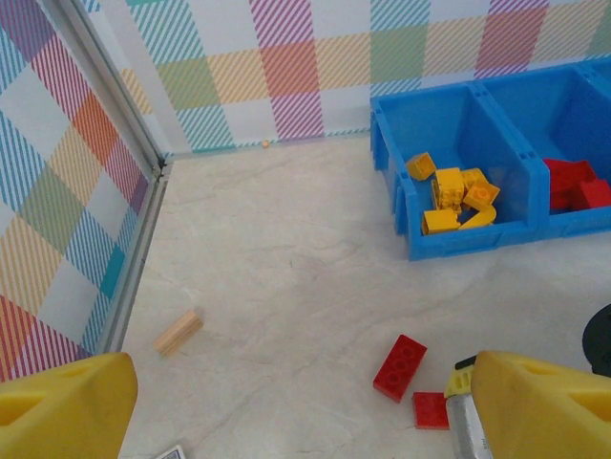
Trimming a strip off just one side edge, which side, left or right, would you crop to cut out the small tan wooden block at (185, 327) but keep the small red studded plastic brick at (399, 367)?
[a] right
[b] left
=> b
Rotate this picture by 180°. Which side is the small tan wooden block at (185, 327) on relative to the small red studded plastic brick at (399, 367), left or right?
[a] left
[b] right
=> b
